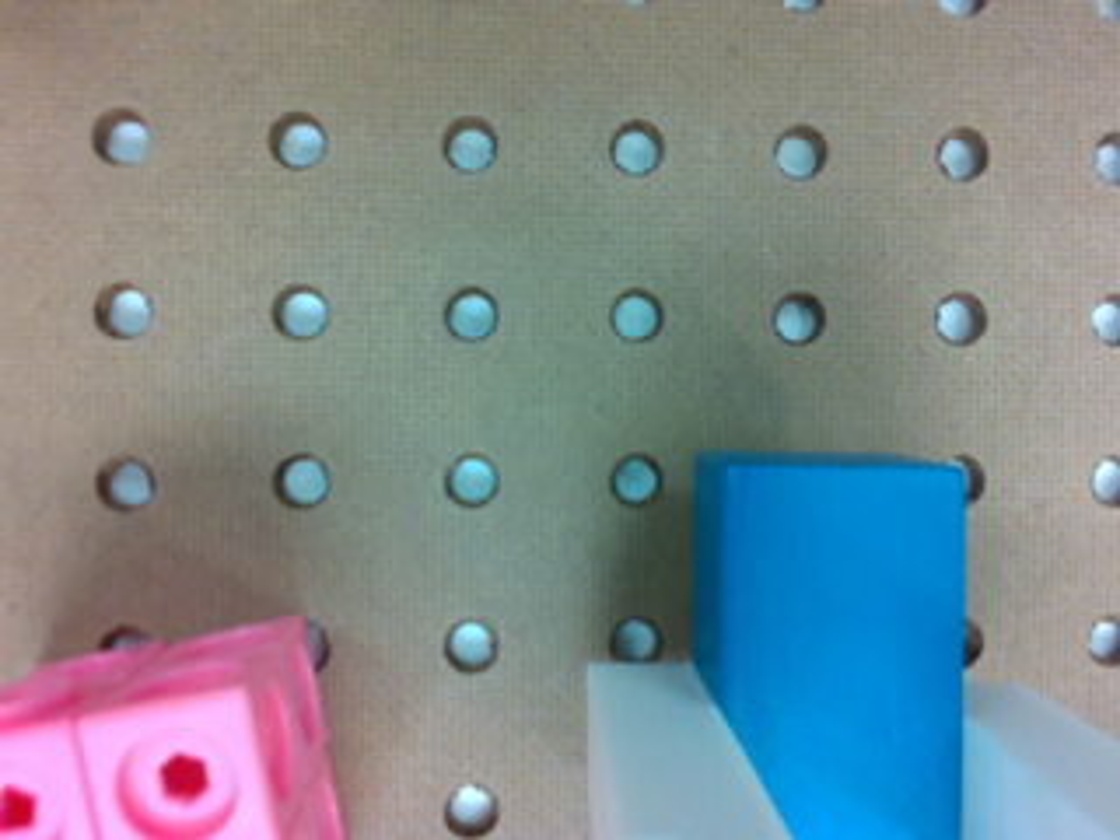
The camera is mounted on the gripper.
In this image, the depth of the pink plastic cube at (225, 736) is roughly 12.1 centimeters.
